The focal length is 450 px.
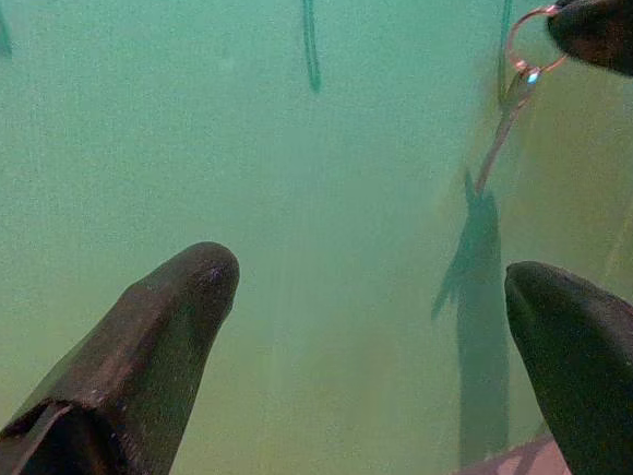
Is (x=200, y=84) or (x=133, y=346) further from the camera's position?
(x=200, y=84)

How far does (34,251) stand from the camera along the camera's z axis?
16.6 cm

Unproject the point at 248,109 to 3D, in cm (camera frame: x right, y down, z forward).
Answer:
(-2.8, -5.2, 18.1)

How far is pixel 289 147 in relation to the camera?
195 millimetres

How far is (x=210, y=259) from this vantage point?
0.092 metres

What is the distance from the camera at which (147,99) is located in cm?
16.3

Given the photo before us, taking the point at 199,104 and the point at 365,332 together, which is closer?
the point at 199,104

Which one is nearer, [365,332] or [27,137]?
[27,137]

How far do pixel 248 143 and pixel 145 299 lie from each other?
123 millimetres

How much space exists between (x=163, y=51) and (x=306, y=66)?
5.6 cm

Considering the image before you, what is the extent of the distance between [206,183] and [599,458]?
6.19 inches

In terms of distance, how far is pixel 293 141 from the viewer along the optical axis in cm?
19.4

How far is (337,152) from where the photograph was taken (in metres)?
0.206

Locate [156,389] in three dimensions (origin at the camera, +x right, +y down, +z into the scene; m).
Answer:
(-0.024, 0.023, 0.068)

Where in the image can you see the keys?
[528,76]

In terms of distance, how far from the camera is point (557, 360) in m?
0.080

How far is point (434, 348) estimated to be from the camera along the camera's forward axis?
0.284 m

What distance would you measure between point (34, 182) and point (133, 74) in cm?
5.1
